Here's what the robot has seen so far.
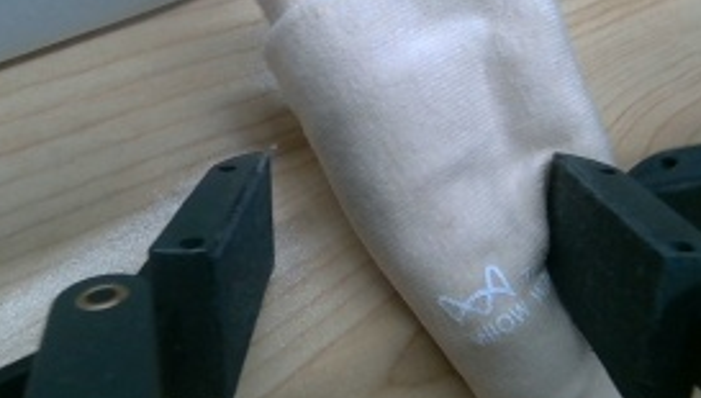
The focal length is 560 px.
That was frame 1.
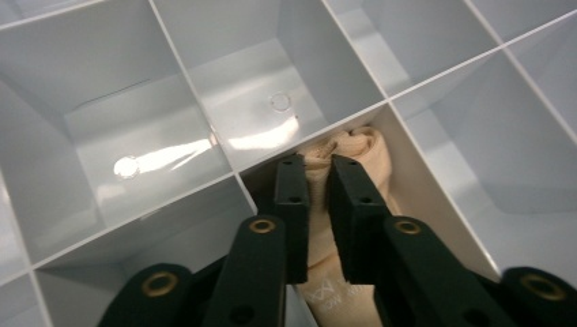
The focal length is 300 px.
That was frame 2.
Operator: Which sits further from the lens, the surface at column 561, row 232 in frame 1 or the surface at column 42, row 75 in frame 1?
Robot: the surface at column 42, row 75 in frame 1
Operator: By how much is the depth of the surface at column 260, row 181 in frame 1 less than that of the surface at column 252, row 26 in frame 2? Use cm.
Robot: 6.5 centimetres
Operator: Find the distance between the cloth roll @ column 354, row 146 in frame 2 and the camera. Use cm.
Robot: 9.7 centimetres
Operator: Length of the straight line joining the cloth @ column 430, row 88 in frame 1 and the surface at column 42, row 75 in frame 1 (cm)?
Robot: 8.1 centimetres
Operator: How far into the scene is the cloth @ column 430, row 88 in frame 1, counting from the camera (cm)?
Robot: 9.4 centimetres
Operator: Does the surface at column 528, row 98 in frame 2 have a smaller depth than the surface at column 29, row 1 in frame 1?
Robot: no
